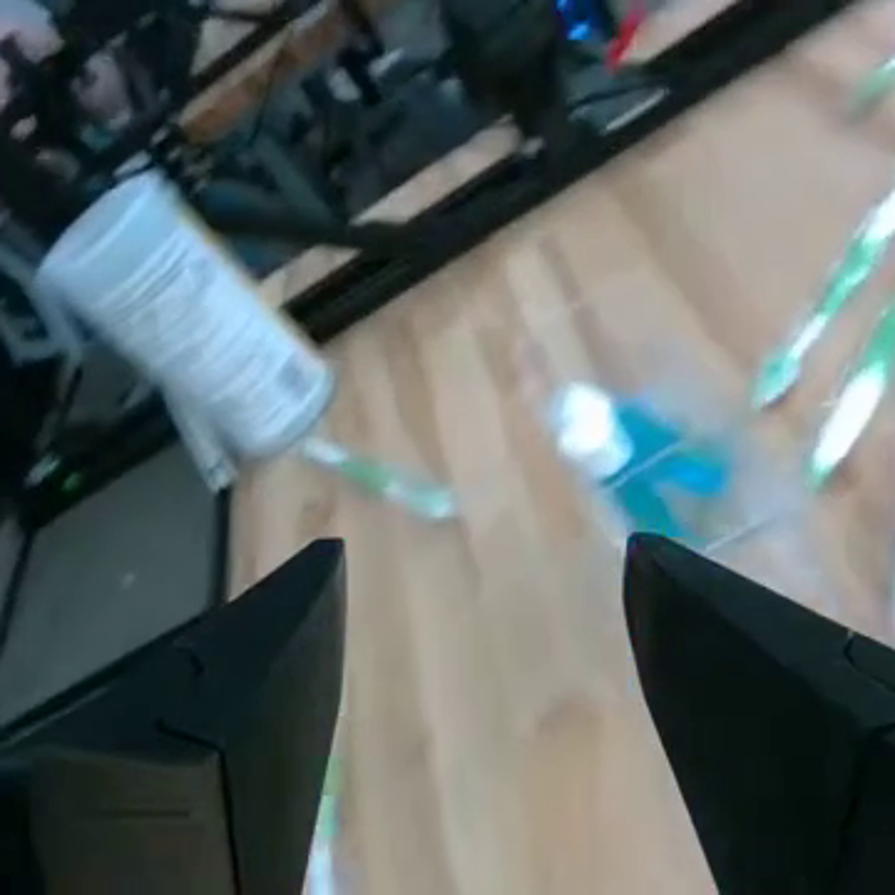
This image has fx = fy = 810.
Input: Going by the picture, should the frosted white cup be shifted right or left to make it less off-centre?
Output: right
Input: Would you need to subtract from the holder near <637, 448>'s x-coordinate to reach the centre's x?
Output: yes
